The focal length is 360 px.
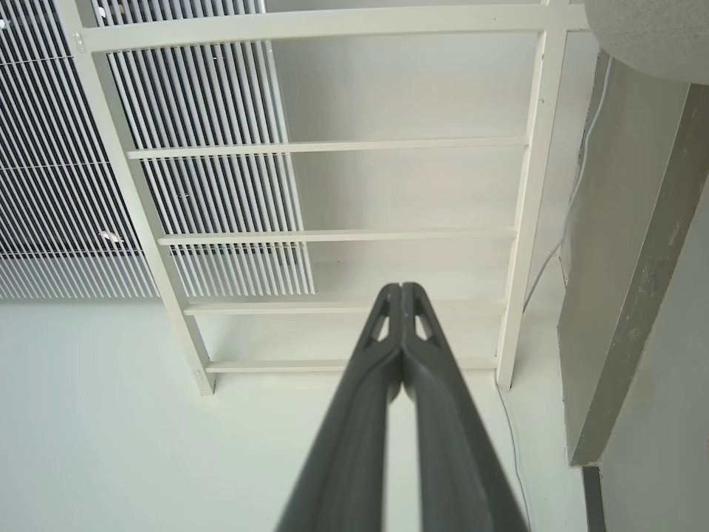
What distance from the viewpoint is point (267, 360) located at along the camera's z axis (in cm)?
104.4

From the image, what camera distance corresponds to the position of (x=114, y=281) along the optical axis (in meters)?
1.172

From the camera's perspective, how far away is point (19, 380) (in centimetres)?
114.4

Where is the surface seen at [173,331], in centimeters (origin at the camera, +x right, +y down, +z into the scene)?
(-53.9, 19.6, 113.1)

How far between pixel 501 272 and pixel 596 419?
447 mm

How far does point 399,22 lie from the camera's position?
1.983 feet

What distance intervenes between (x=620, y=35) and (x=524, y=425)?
937mm

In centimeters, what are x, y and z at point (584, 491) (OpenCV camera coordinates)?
(59.5, 58.8, 86.7)

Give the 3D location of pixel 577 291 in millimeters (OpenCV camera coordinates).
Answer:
(554, 64, 845)

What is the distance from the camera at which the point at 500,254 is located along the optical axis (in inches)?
40.53

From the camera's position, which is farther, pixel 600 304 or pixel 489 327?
pixel 489 327

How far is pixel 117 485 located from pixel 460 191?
4.022 feet

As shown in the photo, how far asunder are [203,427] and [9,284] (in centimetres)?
82.0

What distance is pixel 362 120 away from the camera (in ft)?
3.034

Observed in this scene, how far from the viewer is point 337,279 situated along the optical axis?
1.102 metres

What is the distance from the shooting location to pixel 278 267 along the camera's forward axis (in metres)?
0.978

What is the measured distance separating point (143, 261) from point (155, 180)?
0.346m

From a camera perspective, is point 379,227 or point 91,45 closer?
point 91,45

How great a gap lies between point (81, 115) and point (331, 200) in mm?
623

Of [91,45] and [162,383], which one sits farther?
[162,383]

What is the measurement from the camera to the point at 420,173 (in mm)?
967
